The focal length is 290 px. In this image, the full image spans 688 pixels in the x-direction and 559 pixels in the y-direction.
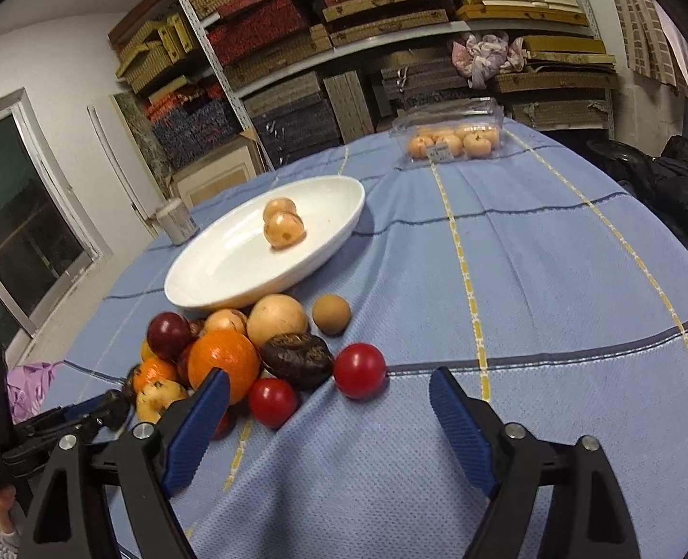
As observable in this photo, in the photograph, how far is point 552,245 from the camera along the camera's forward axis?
0.644 ft

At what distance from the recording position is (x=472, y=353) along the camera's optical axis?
16.0 centimetres

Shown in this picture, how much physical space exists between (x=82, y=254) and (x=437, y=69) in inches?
75.46

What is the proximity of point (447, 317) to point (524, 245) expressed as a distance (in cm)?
10.0

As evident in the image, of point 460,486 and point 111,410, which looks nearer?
point 460,486

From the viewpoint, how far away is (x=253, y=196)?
0.569 metres

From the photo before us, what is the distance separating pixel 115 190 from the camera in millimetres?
1163

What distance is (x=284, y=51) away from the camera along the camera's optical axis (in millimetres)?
1005

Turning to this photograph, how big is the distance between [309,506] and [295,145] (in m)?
1.477

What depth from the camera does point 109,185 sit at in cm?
112.7

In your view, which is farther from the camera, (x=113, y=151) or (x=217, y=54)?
(x=113, y=151)

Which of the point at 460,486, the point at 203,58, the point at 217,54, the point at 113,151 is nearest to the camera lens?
the point at 460,486

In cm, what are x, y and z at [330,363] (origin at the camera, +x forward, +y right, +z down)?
(17.1, -0.8, 5.0)

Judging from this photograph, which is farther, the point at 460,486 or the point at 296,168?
the point at 296,168

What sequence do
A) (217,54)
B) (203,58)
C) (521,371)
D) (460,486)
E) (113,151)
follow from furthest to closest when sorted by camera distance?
(203,58) > (113,151) > (217,54) > (521,371) > (460,486)

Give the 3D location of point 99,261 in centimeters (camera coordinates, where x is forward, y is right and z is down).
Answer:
(111.0, -123.8, -11.1)

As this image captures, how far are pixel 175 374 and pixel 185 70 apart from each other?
74.56 inches

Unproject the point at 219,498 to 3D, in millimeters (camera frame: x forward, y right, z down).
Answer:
(129, -75, 133)

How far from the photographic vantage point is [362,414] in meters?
0.154

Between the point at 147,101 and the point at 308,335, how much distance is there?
78.14 inches

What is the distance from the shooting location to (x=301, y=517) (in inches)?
4.44

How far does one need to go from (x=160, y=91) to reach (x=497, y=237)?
190.1 cm

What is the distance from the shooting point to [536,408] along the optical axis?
118 mm
